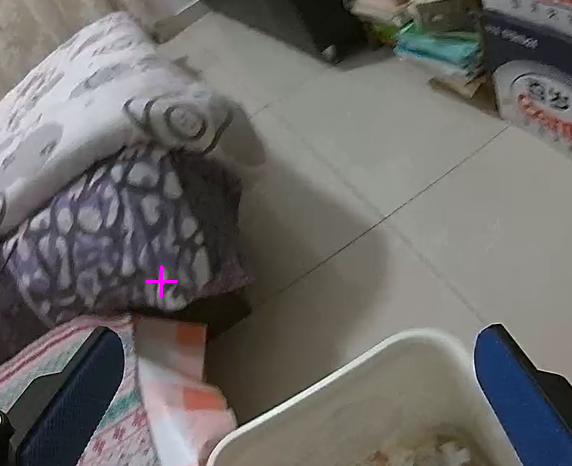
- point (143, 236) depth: 506 millimeters
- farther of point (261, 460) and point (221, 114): Point (221, 114)
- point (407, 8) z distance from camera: 860 millimeters
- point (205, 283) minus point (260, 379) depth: -109 millimeters
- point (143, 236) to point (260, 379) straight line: 302 millimeters
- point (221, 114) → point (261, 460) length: 445 millimeters
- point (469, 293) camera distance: 589 millimeters
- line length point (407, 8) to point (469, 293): 654 millimeters
